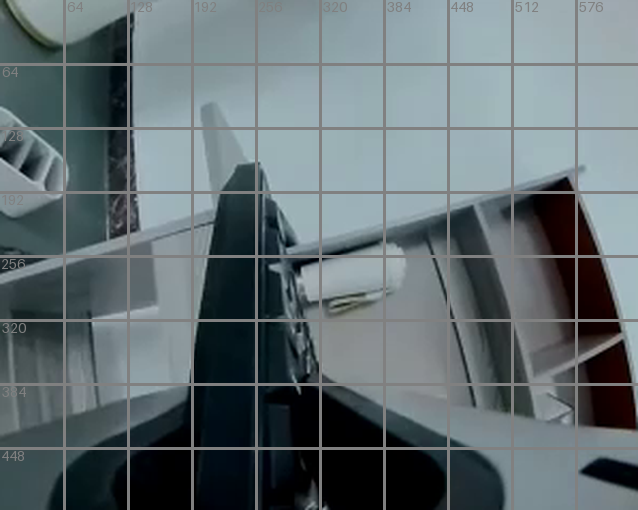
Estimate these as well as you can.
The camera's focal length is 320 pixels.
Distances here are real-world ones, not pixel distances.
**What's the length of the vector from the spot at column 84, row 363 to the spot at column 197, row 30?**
About 95.0 cm apart.

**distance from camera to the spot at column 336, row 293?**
57.7 cm from the camera.

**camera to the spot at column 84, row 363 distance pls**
46.6 cm.

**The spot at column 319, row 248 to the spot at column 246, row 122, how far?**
40.5 cm or so.

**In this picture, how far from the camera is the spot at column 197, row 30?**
Estimated at 79.9 cm.

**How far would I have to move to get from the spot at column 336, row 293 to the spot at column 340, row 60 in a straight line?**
Roughly 59.3 cm.

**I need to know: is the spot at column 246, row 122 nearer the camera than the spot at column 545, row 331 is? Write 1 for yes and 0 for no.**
0

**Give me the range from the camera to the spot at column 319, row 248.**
Around 53.3 cm.

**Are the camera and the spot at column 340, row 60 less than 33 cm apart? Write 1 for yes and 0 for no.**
0

